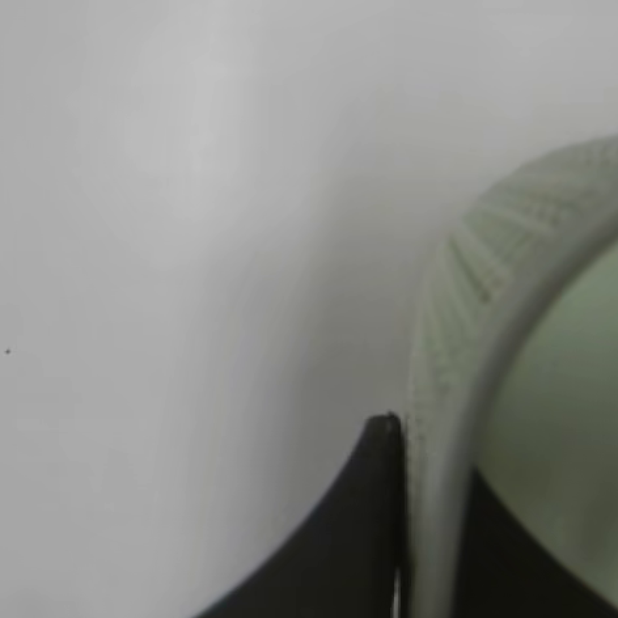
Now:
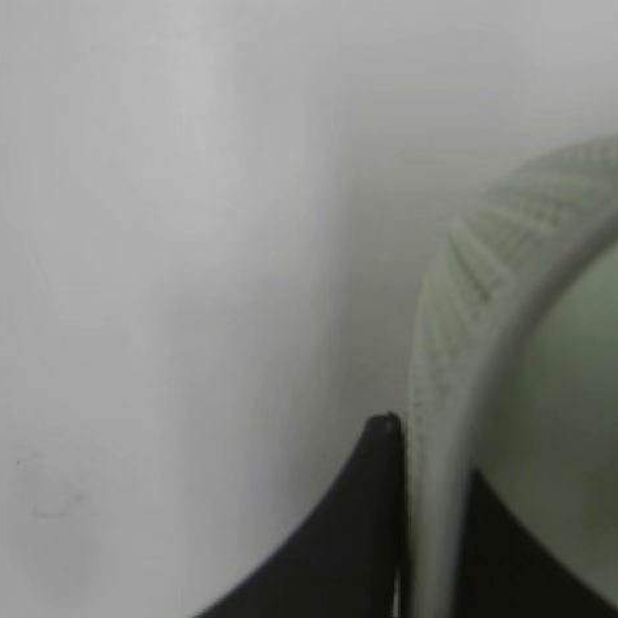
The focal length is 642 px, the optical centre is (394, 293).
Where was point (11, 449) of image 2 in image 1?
[27, 588]
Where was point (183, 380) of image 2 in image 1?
[170, 548]
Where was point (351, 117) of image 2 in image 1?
[324, 374]
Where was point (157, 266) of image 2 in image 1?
[166, 464]
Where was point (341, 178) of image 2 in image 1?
[311, 414]
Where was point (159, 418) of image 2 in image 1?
[145, 575]
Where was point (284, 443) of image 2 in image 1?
hidden
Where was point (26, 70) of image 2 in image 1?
[97, 327]
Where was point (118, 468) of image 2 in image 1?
[107, 609]
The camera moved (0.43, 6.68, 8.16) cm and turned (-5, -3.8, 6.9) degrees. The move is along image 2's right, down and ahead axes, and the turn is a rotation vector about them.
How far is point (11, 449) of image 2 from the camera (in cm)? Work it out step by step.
Match in image 1: (27, 588)
Lens distortion: small
With the camera's turn undone = (27, 588) rotated by (5, 3.8, -6.9) degrees = (125, 551)
Parallax in x = 125 - 11 = 114 px
Pixels from centre = 125 - 394 = -269 px
Depth = (focal length * move right - pixels from centre * move ahead) / parallax = (642 * 0.43 - (-269) * 8.16) / 114 = (276.06 - (-2195.04)) / 114 = 2471.1 / 114 = 21.7 cm
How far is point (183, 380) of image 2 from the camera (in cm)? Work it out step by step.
Match in image 1: (170, 548)
Lens distortion: small
With the camera's turn undone = (170, 548) rotated by (5, 3.8, -6.9) degrees = (250, 502)
Parallax in y = 502 - 380 = 122 px
Pixels from centre = 502 - 293 = 209 px
Depth = (focal length * move down - pixels from centre * move ahead) / parallax = (642 * 6.68 - 209 * 8.16) / 122 = (4288.56 - 1705.44) / 122 = 2583.12 / 122 = 21.2 cm
